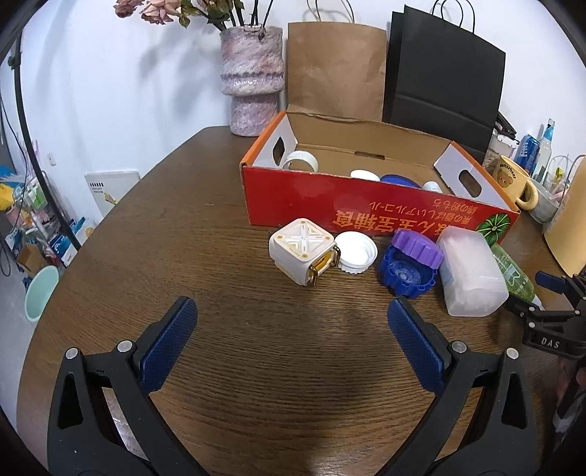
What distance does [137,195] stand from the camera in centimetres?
28.1

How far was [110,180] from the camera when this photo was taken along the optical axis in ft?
2.290

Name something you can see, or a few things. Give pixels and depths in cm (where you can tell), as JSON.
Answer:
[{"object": "black bag", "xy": [443, 69], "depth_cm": 26.3}, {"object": "dark blue ridged lid", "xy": [405, 272]}, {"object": "brown wooden desk", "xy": [183, 227], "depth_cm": 23.2}, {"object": "white ring", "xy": [302, 157]}, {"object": "purple ridged lid", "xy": [417, 245], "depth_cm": 16.9}, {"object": "brown paper bag", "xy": [335, 69], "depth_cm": 35.1}]

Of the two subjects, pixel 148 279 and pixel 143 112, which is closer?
pixel 148 279

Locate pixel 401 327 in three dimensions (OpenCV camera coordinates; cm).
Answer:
(5.0, 4.3, 8.7)

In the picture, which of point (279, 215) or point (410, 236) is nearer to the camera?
point (410, 236)

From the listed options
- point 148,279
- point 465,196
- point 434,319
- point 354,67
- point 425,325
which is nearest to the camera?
point 425,325

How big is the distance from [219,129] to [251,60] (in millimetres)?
208

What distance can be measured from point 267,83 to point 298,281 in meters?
0.363

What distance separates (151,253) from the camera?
20.3 centimetres

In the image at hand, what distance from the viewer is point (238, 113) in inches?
15.85

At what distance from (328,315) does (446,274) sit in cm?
11.3

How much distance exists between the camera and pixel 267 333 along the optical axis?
0.152m

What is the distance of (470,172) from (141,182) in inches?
21.11

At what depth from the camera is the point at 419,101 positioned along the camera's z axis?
322 mm

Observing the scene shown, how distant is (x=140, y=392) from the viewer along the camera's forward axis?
4.0 cm

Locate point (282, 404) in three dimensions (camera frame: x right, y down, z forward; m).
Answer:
(-0.005, 0.111, 0.114)

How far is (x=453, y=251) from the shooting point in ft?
0.548
